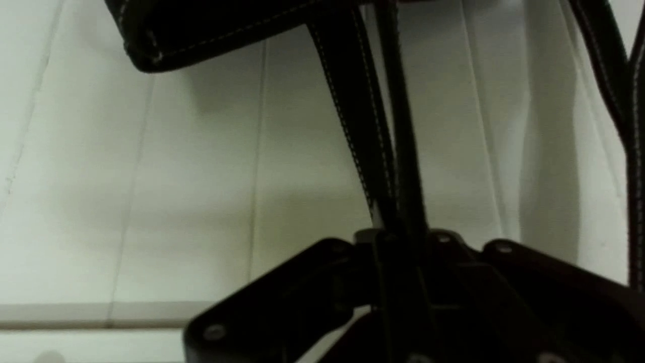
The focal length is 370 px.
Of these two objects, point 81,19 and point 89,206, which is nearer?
point 89,206

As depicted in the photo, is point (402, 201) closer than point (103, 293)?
Yes

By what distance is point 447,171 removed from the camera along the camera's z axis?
0.838 feet

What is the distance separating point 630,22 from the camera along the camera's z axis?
292 mm

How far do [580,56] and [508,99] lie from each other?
7.1 cm

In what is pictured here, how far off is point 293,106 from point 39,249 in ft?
0.629

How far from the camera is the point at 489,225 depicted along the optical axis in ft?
0.805

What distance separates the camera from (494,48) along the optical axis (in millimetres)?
288

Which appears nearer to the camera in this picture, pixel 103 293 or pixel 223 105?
pixel 103 293

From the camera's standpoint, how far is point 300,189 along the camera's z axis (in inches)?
9.87

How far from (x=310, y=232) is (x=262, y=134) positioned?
7.9cm

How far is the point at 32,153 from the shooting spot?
0.854 feet

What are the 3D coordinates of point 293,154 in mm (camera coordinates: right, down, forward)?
(-22, -20, 260)

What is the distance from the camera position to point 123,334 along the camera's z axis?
217 mm

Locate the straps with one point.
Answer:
(357, 100)

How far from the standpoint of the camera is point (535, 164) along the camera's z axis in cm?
25.9

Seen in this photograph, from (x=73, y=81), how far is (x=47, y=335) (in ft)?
0.589

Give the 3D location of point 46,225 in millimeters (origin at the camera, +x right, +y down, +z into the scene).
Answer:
(-183, 28, 243)
